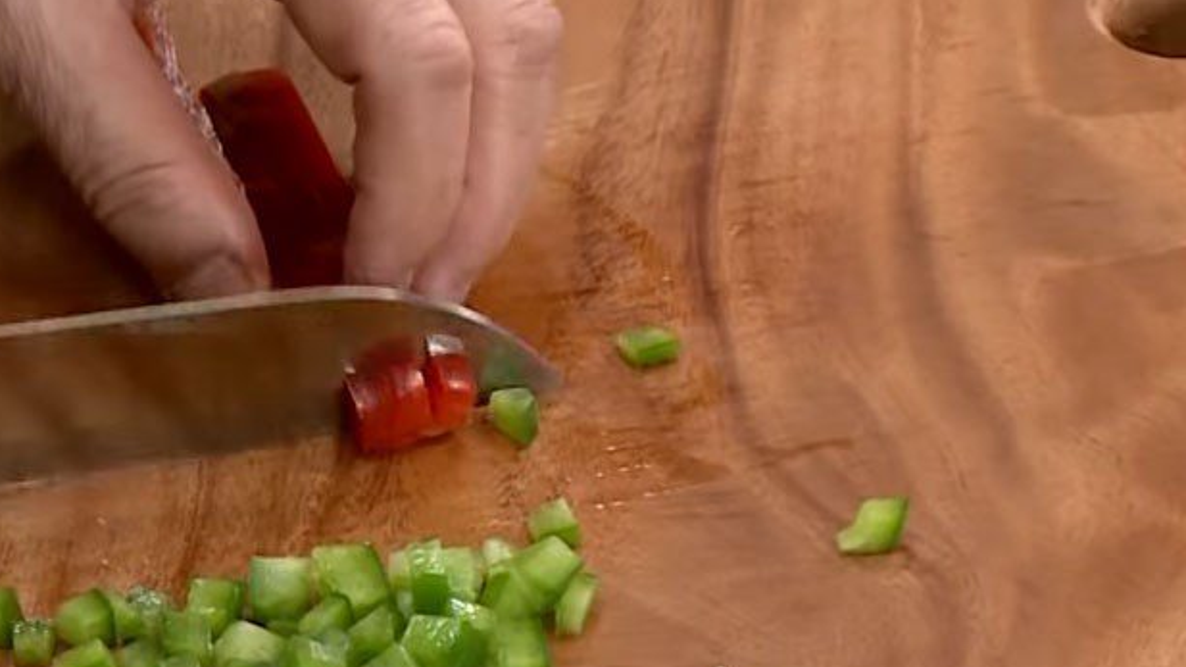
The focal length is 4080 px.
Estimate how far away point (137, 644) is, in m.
0.817
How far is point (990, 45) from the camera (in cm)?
93.2
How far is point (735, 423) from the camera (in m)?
0.858
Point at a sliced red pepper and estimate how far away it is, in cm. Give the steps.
Position in the image: (283, 173)
Endpoints: (241, 74), (329, 283)
Span in the image = √((329 − 241)² + (283 − 74)²) = 227 px
Actual span ≈ 5.0 cm
Distance = focal length × actual span ÷ span in the image = 4080 × 5.0 ÷ 227 = 89.9 cm
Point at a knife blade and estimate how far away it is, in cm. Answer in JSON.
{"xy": [131, 391], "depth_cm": 84.2}
